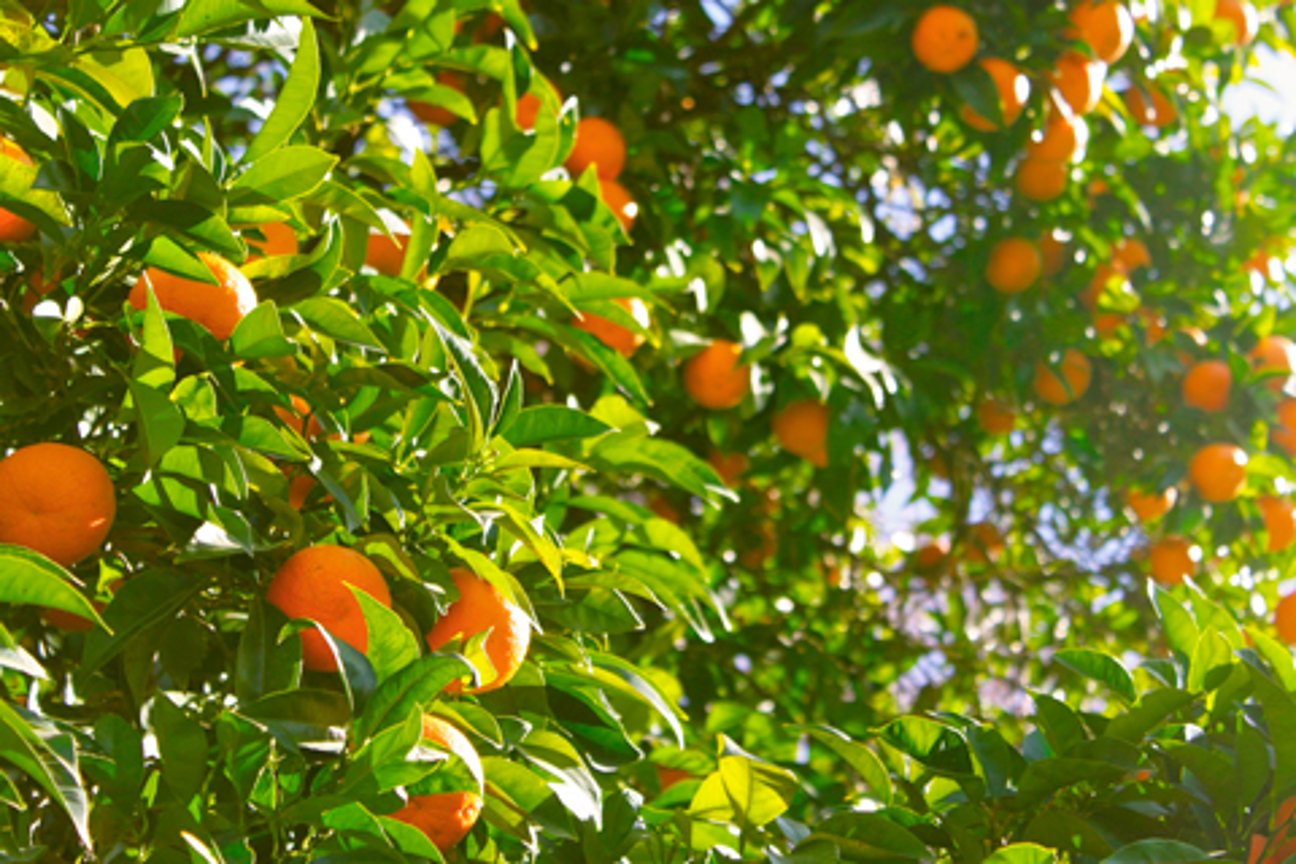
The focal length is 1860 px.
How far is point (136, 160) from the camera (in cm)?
102.3
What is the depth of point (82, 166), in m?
1.05
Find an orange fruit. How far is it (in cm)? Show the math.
Location: (444, 805)
Endpoints: (441, 851), (449, 724)
Size in the image = √((449 - 441)² + (851 - 724)²) = 127 px
Physical size ≈ 6.9 cm
Depth = focal length × physical size / size in the image = 1860 × 6.9 / 127 = 101.1 cm
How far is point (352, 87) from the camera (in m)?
1.39
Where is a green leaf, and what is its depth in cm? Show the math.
Location: (290, 98)
Endpoints: (255, 160), (314, 25)
Size in the image = √((314 - 255)² + (160 - 25)²) = 147 px
Physical size ≈ 8.8 cm
Depth = focal length × physical size / size in the image = 1860 × 8.8 / 147 = 111.3 cm
